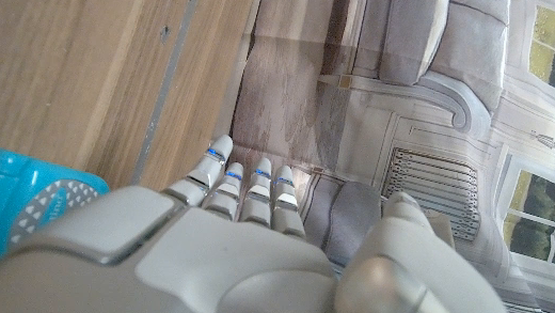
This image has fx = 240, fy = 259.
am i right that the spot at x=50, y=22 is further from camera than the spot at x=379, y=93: no
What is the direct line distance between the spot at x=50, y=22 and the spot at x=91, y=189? 82 mm
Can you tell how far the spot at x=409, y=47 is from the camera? 469 mm
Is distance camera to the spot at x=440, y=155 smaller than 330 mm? no
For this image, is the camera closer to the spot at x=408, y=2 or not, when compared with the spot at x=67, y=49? no
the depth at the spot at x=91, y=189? 145 mm
